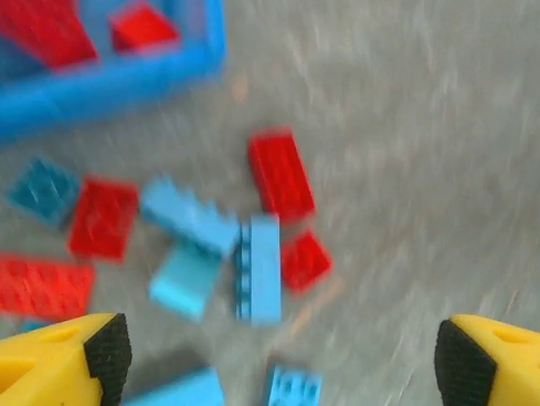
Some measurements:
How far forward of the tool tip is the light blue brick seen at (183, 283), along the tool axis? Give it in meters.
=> approx. 0.123 m
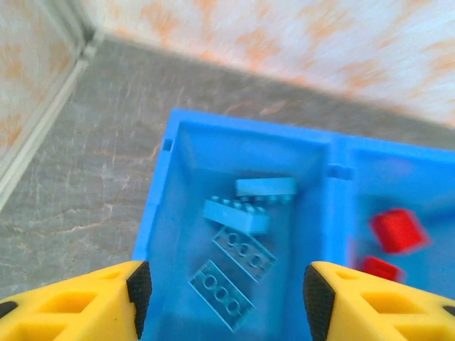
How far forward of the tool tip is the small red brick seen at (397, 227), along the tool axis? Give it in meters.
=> approx. 0.172 m
